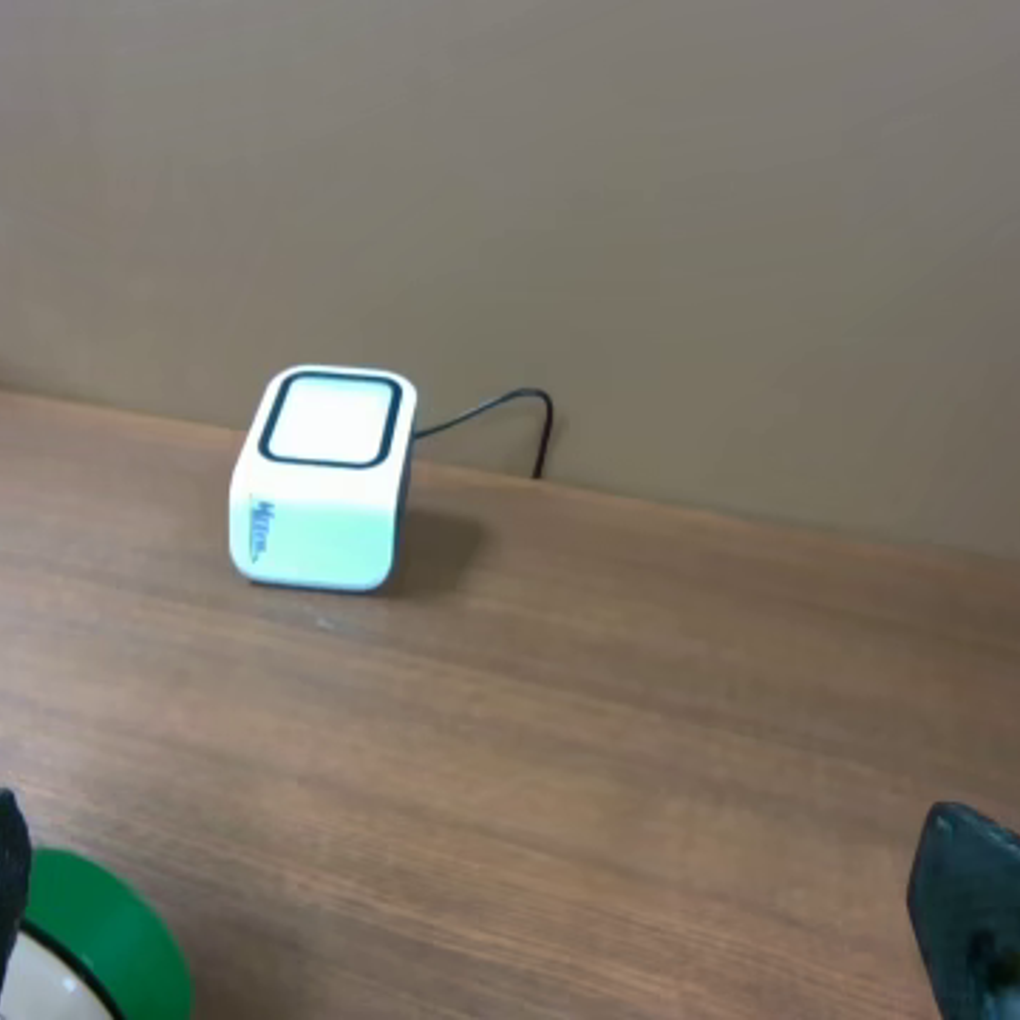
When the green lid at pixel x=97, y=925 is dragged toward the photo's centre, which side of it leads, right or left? Right.
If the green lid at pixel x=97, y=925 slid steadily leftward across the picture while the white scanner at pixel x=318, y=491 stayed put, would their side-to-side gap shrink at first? No.
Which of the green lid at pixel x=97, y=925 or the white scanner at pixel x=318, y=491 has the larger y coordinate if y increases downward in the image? The green lid.
